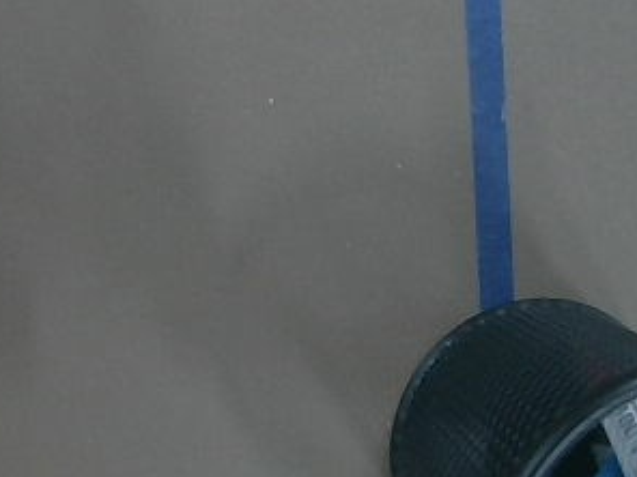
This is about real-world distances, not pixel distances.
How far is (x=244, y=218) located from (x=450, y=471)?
0.09 m

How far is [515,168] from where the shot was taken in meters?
0.27

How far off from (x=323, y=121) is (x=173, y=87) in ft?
0.13

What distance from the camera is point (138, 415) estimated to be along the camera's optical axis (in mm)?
263

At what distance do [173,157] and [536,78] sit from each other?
3.91 inches

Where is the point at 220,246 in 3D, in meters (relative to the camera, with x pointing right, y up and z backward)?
(-0.025, -0.002, -0.261)

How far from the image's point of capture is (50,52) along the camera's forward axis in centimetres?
25.3

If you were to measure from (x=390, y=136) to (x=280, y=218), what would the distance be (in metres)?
0.04

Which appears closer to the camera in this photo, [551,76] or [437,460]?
[437,460]

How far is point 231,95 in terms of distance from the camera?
25.8 centimetres

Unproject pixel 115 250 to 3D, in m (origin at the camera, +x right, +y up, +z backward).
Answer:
(-0.051, -0.003, -0.258)

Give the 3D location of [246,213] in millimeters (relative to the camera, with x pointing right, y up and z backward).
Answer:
(-18, 6, -261)

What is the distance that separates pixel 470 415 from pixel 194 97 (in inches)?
4.16

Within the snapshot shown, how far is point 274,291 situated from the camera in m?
0.26

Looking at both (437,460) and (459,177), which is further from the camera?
(459,177)

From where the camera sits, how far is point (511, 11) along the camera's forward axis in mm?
265

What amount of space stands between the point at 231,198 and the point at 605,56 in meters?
0.11

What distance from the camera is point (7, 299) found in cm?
25.7

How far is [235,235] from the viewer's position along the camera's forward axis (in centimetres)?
26.1

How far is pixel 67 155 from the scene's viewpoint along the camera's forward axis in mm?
255

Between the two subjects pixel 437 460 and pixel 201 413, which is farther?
pixel 201 413
